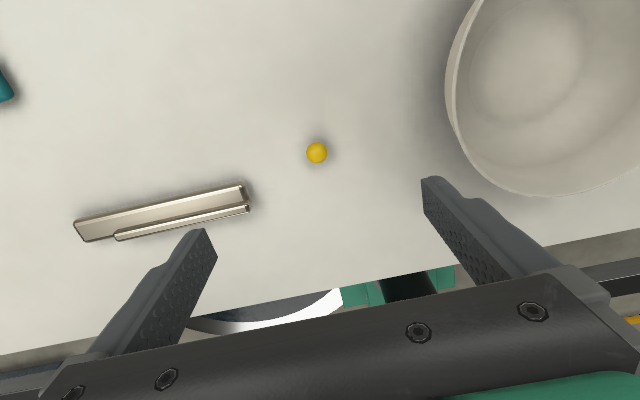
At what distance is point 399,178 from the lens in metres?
0.292

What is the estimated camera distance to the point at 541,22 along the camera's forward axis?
0.760 ft

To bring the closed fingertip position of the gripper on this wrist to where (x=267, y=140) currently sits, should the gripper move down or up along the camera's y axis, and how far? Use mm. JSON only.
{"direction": "up", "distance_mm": 65}

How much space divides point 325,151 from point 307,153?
1.6 cm

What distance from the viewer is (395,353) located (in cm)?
5.3

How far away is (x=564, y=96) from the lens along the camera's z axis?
0.840ft

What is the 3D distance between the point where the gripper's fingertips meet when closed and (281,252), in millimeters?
184

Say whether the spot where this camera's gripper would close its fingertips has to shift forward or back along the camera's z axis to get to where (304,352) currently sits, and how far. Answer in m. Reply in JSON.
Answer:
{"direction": "back", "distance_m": 0.095}

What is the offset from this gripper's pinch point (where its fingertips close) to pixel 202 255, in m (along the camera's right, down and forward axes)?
(-0.054, 0.017, -0.008)

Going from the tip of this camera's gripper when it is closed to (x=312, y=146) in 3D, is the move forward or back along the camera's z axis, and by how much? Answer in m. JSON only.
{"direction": "forward", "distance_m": 0.108}

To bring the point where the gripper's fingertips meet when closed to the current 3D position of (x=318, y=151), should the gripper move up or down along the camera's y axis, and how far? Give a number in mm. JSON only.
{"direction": "up", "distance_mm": 53}

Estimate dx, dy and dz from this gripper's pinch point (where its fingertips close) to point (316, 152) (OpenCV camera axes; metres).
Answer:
(0.000, -0.052, 0.106)

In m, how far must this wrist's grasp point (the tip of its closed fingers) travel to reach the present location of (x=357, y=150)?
0.144

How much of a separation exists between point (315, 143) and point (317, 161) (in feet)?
0.052

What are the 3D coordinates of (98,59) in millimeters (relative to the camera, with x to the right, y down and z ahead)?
(-180, -114, 240)

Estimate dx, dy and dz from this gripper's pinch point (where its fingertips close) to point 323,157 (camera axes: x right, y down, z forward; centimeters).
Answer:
(0.6, -4.8, 11.0)

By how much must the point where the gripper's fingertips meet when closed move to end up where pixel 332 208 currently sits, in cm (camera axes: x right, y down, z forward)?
(1.6, -0.2, 15.2)

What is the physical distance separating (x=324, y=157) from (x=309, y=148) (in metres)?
0.015

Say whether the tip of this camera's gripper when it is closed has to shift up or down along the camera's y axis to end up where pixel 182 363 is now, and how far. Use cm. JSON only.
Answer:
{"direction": "down", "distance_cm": 2.4}

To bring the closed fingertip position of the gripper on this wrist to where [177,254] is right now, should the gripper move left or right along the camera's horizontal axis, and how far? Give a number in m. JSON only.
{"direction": "left", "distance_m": 0.060}
